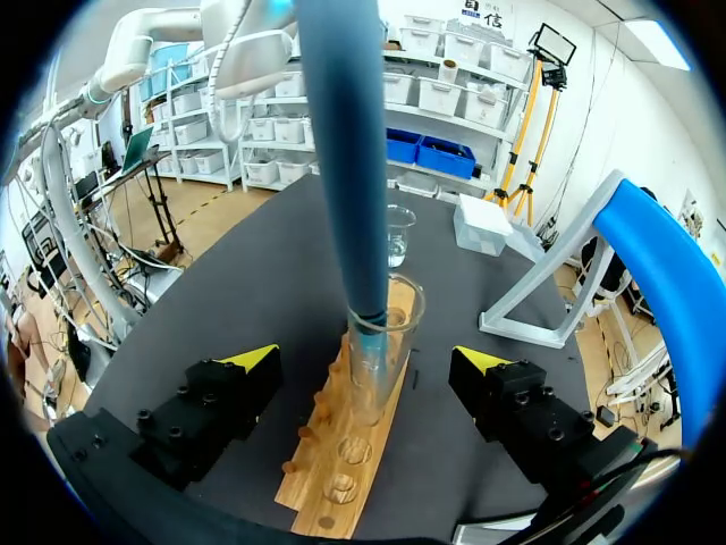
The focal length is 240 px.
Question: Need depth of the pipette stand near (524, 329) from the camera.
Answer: Around 291 millimetres.

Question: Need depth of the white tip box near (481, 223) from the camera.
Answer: Around 414 millimetres.

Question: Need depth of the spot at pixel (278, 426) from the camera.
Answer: Around 188 millimetres.

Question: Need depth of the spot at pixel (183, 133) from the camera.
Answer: Around 1924 millimetres.

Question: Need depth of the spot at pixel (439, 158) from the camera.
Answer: Around 1487 millimetres.

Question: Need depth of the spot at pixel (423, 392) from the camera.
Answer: Around 234 millimetres.

